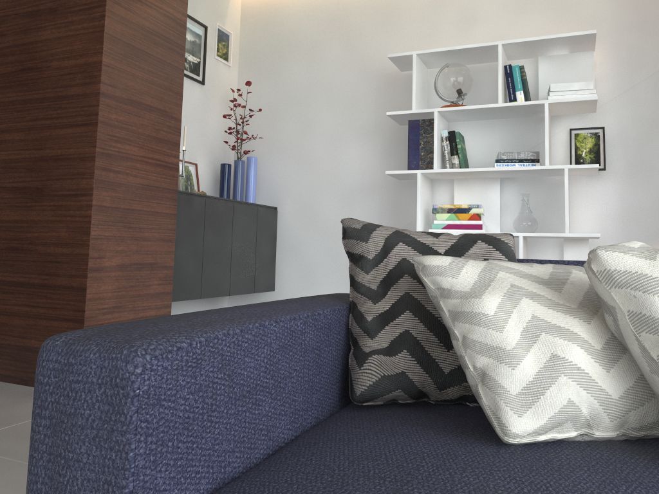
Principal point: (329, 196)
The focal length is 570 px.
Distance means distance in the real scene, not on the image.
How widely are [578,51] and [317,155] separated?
1737 mm

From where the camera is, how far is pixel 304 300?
1.17 metres

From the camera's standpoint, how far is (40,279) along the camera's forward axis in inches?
97.8

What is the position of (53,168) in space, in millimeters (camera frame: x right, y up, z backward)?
(-1227, 125, -2524)

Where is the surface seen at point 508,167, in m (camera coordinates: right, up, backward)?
(0.97, 0.16, -3.10)

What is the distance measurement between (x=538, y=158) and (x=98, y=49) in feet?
7.54

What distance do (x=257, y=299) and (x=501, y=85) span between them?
2150 mm

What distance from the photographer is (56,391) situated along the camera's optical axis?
0.68 meters

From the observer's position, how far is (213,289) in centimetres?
327

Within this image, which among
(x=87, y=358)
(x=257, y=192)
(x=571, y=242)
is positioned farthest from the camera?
(x=257, y=192)

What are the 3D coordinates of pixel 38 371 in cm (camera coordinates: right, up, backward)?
(-36, -21, -69)

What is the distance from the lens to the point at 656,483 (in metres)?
0.75

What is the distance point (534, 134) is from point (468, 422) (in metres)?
2.67

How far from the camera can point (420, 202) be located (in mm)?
3294

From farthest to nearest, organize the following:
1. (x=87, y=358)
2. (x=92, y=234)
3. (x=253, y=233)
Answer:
(x=253, y=233)
(x=92, y=234)
(x=87, y=358)

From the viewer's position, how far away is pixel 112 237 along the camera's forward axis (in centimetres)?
251

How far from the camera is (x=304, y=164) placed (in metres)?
3.96

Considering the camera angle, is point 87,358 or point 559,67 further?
point 559,67

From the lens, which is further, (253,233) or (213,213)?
(253,233)

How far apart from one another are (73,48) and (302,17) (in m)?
1.91

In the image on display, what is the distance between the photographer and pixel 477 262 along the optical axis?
112 cm

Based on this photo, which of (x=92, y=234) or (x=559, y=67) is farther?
(x=559, y=67)

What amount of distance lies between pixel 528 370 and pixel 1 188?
2550 millimetres
